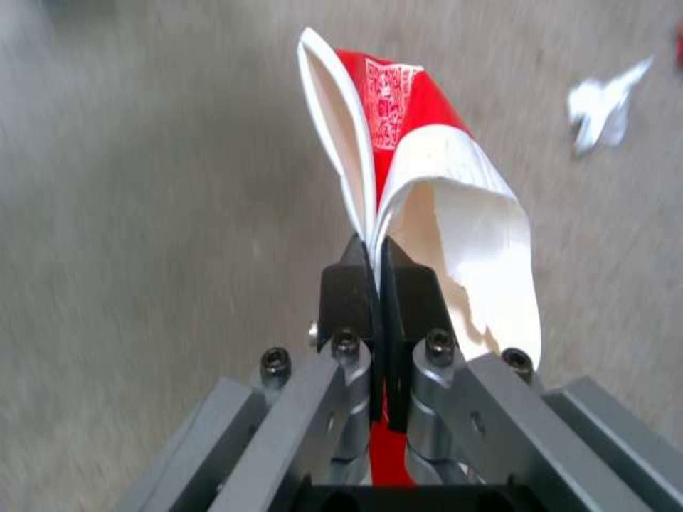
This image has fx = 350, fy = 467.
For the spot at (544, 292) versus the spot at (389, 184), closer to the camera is the spot at (389, 184).
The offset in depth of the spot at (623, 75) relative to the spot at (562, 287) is 0.089 metres.
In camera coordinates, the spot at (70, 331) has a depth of 0.255 metres.
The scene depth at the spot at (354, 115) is 0.140 metres.
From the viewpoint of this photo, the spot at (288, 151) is 0.322 metres away.
